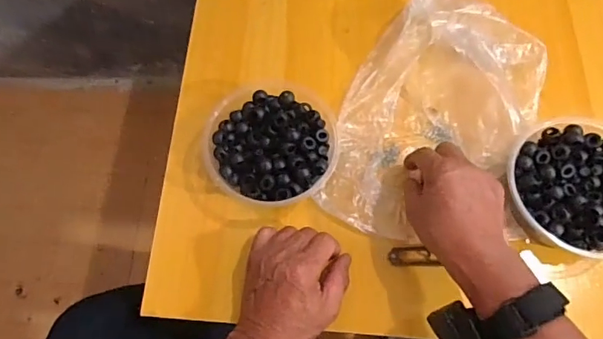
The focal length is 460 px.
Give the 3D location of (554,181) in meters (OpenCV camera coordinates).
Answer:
(0.256, 0.011, 0.490)

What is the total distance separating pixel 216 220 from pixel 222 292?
0.255ft

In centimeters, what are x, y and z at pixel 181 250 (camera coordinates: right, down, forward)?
(-13.1, 8.8, 50.1)

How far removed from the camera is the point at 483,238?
413mm

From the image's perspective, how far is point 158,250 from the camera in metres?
0.50

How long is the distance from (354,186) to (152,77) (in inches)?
31.23

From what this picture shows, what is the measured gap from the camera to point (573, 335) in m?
0.37

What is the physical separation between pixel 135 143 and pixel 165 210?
0.66 metres

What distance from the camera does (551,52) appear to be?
594 millimetres

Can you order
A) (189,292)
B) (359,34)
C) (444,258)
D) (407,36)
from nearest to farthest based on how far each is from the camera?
(444,258)
(189,292)
(407,36)
(359,34)

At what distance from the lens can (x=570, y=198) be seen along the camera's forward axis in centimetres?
47.6

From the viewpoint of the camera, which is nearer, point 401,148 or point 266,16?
point 401,148

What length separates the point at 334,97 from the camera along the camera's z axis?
0.56 meters

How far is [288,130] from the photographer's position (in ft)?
1.61

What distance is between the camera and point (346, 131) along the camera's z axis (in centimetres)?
54.3

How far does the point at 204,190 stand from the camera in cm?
53.5

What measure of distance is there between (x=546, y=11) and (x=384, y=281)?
415 mm

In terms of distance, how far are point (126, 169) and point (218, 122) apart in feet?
2.23

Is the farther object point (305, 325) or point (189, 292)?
point (189, 292)

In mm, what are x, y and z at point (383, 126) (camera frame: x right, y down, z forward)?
(95, -51, 550)

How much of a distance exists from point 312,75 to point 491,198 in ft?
0.85

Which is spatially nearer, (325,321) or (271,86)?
(325,321)

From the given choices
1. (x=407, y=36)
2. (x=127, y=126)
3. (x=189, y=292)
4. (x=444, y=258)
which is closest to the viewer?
(x=444, y=258)
